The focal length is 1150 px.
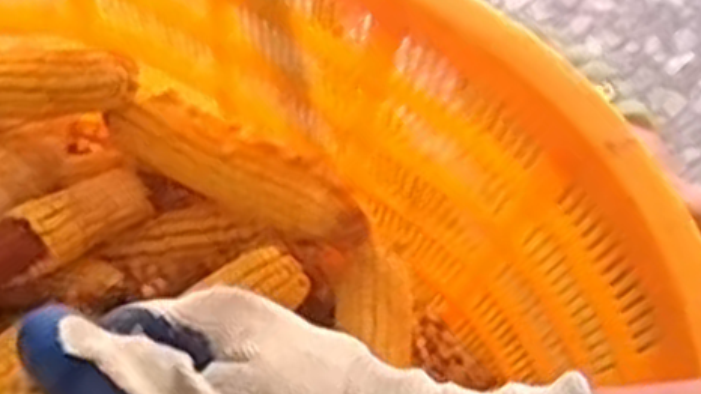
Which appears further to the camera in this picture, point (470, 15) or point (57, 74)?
point (57, 74)

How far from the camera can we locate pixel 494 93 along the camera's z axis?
545 mm

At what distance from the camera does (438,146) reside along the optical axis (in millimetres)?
623

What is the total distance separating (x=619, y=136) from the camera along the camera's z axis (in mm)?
509

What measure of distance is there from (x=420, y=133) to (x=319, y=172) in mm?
122

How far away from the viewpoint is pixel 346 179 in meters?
0.723

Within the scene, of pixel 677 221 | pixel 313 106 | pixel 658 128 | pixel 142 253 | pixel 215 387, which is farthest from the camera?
pixel 658 128

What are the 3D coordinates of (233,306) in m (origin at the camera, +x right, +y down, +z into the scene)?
(-0.032, 0.030, 0.316)

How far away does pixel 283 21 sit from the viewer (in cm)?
61.7

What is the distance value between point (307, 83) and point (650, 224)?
0.234 m

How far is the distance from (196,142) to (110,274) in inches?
3.92

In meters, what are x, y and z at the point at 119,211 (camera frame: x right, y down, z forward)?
(-0.142, 0.009, 0.719)

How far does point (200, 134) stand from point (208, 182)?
36 mm

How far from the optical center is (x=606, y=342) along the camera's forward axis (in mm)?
568

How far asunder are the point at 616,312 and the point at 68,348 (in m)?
0.322

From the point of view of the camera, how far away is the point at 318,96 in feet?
2.194

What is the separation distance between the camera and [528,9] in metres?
0.907

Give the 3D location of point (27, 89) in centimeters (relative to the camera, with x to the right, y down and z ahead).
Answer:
(-19.7, -6.6, 72.3)

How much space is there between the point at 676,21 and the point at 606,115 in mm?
423

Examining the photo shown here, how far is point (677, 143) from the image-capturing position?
856mm

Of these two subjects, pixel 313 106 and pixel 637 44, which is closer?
pixel 313 106

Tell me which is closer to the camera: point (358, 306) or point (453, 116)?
point (453, 116)

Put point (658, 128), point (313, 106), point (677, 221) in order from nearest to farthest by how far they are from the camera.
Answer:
point (677, 221), point (313, 106), point (658, 128)
